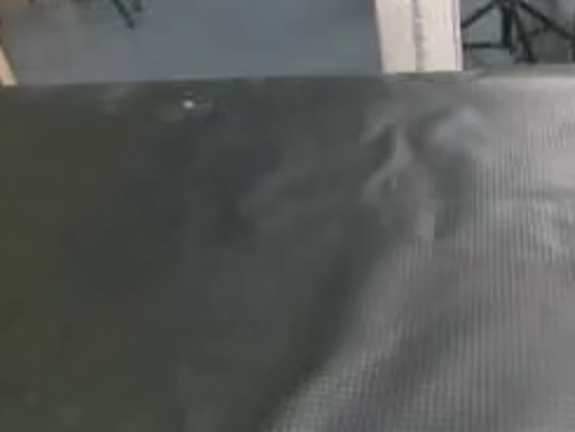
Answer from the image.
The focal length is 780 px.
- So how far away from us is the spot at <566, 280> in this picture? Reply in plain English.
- The camera is 29.0 centimeters from the spot at <566, 280>.
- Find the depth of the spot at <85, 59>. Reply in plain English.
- The spot at <85, 59> sits about 296.7 centimeters away.
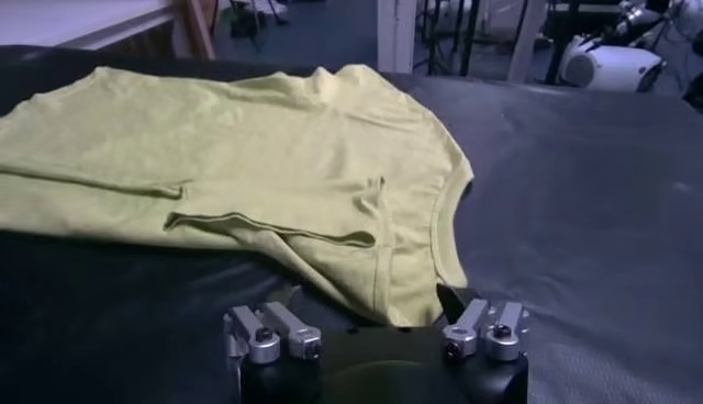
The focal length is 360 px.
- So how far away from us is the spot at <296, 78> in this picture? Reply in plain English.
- The camera is 49.8 centimeters from the spot at <296, 78>.
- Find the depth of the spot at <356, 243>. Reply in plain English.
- The spot at <356, 243> sits about 28.7 centimeters away.
